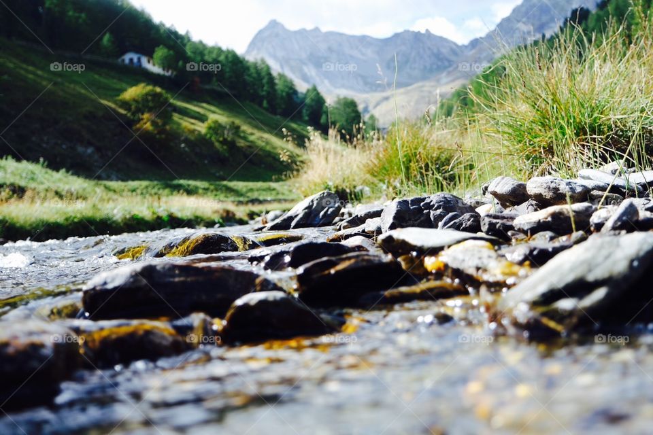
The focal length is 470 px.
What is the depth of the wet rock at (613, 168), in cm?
469.9
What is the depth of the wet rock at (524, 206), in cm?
439.5
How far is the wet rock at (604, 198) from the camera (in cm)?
405.1
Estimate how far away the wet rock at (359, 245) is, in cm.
409.8
